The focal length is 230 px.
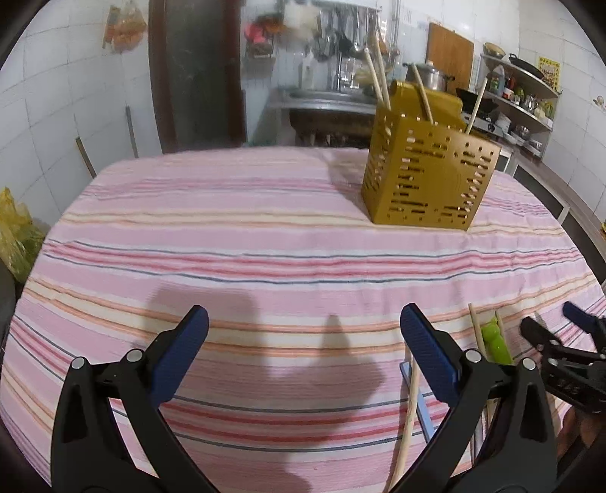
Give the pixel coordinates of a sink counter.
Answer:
(325, 98)

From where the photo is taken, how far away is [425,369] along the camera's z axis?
0.077 meters

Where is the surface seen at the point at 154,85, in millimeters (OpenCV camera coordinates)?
(-1003, -1051, 1075)

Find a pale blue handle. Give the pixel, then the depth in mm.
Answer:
(425, 417), 110 mm

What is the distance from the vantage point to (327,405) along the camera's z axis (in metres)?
0.127

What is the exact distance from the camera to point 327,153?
398mm

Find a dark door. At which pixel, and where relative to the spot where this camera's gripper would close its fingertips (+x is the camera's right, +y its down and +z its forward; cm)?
[197, 68], offset (-67.6, -114.1, 94.6)

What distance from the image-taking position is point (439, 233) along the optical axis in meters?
0.256

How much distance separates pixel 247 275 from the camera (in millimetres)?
202

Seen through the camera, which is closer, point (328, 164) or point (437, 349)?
point (437, 349)

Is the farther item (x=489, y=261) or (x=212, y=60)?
(x=212, y=60)

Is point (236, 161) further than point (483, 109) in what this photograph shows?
No

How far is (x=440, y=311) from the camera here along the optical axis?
178mm

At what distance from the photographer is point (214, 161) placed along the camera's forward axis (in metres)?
0.364

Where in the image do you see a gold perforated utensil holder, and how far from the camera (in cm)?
(428, 178), 22.5 cm

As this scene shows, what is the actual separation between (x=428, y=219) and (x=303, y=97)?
3.166 feet

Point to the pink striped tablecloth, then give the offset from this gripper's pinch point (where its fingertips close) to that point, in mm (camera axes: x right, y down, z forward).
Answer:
(246, 246), offset (-56, -30, 97)

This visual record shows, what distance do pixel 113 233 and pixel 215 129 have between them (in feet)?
4.753

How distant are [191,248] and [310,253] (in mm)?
121

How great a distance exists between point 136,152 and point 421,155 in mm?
1888

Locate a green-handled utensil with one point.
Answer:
(496,341)

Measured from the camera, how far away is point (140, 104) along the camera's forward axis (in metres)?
1.134

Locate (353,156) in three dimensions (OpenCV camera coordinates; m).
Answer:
(0.092, -0.156, 0.401)
